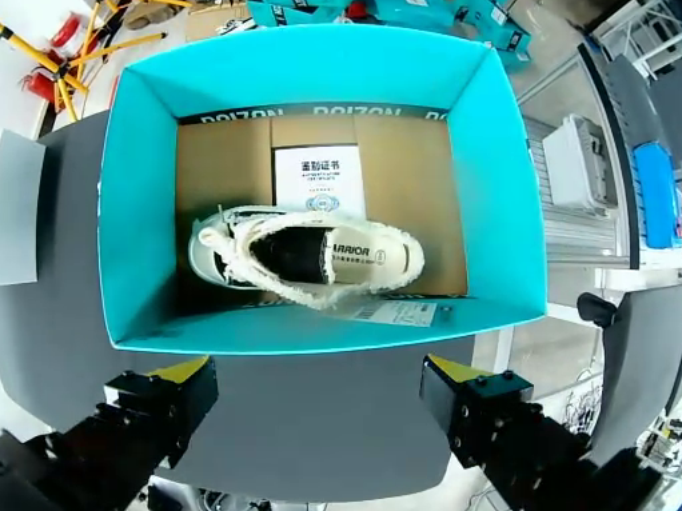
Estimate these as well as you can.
Query: Now find how far the teal shoebox at <134, 211> is from the cream shoe at <308, 254>.
Result: 0.192 m
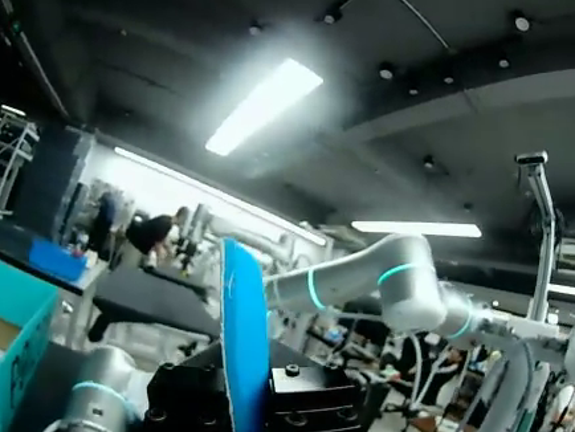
Query: Now find how far point <77, 422> is from point <302, 280>.
Result: 0.512 m
